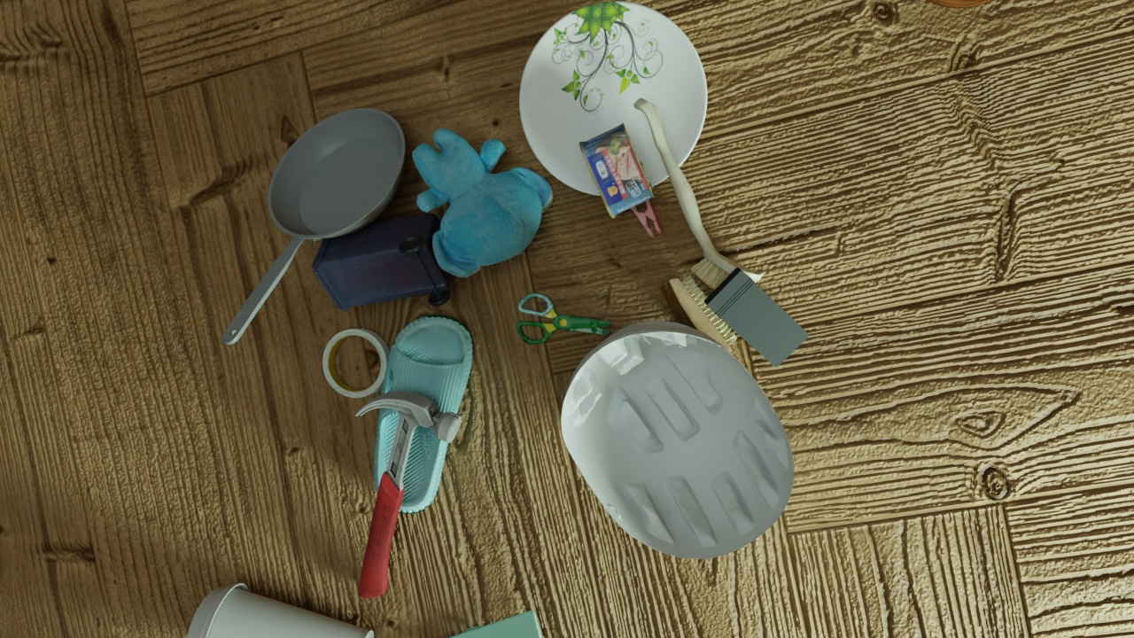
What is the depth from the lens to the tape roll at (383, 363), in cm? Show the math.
Edges: (354, 328), (354, 398)
Physical size parallel to the image plane ≈ 9.6 cm
Apparent size = 398 - 328 = 70 px
Focal length ≈ 810 px
Distance = focal length * physical size / apparent size = 810 * 9.6 / 70 = 111.1 cm
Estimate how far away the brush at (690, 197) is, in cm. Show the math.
Edges: (635, 100), (754, 282)
Physical size parallel to the image plane ≈ 25.9 cm
Apparent size = sqrt((754 - 635)^2 + (282 - 100)^2) = 217 px
Distance = focal length * physical size / apparent size = 810 * 25.9 / 217 = 96.7 cm
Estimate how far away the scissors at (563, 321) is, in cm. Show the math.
Edges: (516, 325), (611, 325)
Physical size parallel to the image plane ≈ 12.3 cm
Apparent size = 611 - 516 = 95 px
Distance = focal length * physical size / apparent size = 810 * 12.3 / 95 = 104.9 cm
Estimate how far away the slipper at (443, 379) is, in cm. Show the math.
Edges: (448, 317), (400, 512)
Physical size parallel to the image plane ≈ 26.3 cm
Apparent size = sqrt((448 - 400)^2 + (512 - 317)^2) = 201 px
Distance = focal length * physical size / apparent size = 810 * 26.3 / 201 = 106.0 cm
